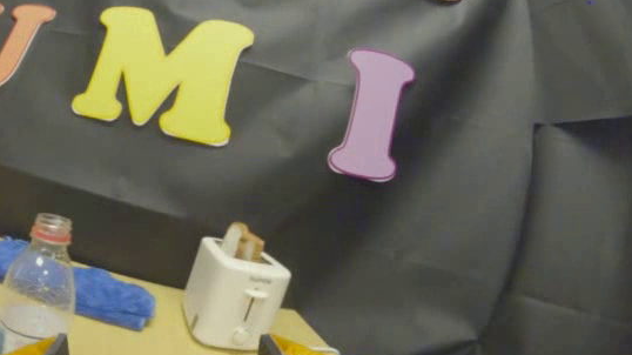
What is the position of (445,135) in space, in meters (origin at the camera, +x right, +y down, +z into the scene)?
(0.297, -0.099, 0.805)

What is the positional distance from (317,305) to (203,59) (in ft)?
2.17

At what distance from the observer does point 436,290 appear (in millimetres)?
772

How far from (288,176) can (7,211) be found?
644mm

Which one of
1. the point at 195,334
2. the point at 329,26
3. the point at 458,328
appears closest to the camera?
the point at 195,334

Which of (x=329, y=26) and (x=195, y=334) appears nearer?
(x=195, y=334)

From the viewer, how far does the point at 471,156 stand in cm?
80.2

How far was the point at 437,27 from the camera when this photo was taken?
82.7 cm

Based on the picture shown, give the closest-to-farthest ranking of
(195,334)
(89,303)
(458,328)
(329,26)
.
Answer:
(89,303) < (195,334) < (458,328) < (329,26)

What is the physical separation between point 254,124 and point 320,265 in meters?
0.37

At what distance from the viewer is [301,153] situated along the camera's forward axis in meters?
0.77

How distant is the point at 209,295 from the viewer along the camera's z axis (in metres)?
0.54

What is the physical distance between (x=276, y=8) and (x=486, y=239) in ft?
2.46

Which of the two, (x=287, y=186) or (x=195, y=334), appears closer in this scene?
(x=195, y=334)

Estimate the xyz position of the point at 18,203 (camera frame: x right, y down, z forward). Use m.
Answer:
(-0.647, 0.072, 0.642)

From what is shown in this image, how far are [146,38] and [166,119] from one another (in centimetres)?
23.0

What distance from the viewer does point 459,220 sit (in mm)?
787

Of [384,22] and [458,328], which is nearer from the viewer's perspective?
[458,328]

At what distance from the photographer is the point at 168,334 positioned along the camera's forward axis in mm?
521

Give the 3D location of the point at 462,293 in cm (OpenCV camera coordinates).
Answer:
(34.8, 27.5, 76.3)

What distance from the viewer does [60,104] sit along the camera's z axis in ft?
2.24

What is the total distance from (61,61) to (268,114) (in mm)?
507

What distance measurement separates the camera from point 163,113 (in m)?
0.73
